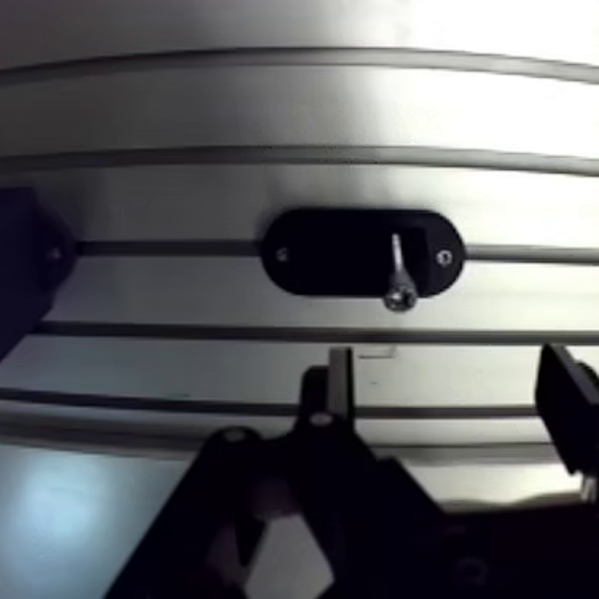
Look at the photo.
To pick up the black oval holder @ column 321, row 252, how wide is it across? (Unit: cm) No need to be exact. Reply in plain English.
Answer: The width across the black oval holder @ column 321, row 252 works out to 4 centimetres.
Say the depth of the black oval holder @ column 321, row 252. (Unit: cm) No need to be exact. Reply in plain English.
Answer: The black oval holder @ column 321, row 252 sits 31 centimetres from the camera.
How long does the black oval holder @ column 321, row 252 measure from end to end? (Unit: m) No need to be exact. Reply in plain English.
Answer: The true length of the black oval holder @ column 321, row 252, not its pixel size, is 0.11 metres.
